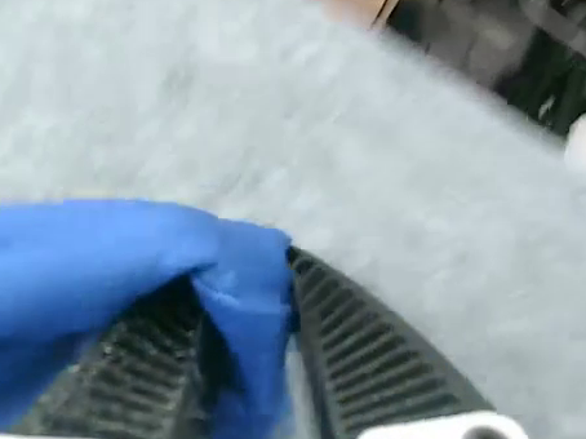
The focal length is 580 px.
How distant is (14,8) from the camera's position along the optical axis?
8.92 inches

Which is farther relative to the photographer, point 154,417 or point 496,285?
point 496,285

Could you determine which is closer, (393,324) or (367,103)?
(393,324)

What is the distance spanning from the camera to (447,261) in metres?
0.233

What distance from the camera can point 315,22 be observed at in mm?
266

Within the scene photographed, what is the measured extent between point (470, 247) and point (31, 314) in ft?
0.580

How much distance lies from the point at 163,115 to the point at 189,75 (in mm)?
23

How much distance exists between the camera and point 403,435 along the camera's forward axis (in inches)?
3.15

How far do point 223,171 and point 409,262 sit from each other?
80 millimetres

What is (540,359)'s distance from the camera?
0.228 metres

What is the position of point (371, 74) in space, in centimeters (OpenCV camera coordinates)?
(3.5, -6.6, 26.1)

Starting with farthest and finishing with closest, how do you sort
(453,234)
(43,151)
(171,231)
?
1. (453,234)
2. (43,151)
3. (171,231)

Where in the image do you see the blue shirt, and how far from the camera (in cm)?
(57,279), 11.0 cm

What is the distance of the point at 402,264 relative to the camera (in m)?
0.227

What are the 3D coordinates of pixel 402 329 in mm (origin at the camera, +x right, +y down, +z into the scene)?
(19, 19, 104)

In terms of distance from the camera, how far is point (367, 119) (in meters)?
0.251

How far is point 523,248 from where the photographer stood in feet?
0.806

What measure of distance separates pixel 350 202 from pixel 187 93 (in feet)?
0.256
